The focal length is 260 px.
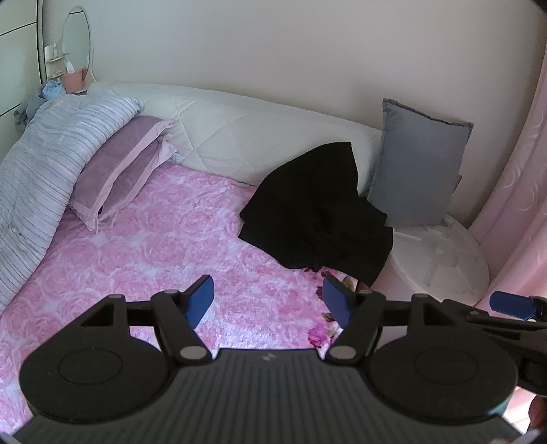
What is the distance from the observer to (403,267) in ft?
2.256

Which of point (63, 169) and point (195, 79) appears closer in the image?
point (63, 169)

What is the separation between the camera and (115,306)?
81mm

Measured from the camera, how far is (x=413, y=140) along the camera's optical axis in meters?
0.652

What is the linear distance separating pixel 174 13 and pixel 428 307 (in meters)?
1.258

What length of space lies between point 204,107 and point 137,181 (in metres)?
0.362

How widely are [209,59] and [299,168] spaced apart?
0.622m

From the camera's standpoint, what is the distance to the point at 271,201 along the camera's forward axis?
2.520 feet

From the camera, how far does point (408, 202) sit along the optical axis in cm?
74.8

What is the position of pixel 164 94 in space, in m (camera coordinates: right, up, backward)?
(-0.413, 0.501, -0.876)

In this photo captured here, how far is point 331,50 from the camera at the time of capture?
0.741 meters

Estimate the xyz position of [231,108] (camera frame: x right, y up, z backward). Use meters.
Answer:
(-0.132, 0.397, -0.846)

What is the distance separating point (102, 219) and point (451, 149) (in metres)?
1.180

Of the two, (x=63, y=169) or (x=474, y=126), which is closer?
(x=63, y=169)

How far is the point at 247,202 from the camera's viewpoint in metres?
0.864

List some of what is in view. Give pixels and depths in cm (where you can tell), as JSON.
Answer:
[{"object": "white headboard", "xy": [246, 143], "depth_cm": 85.0}, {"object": "pink bed cover", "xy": [164, 246], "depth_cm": 70.8}, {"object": "striped blanket", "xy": [44, 160]}, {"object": "black clothes", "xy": [317, 212], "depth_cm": 69.9}, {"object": "purple pillow", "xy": [116, 167], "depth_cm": 69.9}]

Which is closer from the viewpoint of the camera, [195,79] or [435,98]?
[435,98]

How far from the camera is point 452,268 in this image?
27.79 inches
